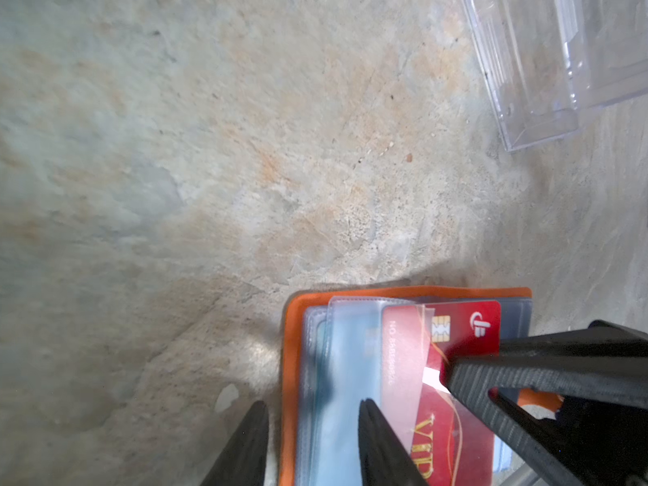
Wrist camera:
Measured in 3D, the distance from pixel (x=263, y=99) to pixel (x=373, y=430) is ten centimetres.
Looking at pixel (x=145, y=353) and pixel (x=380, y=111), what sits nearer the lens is pixel (x=145, y=353).
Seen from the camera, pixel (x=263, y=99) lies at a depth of nine centimetres.
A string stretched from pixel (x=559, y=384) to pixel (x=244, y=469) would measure twelve centimetres.
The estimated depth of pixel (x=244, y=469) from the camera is six centimetres.
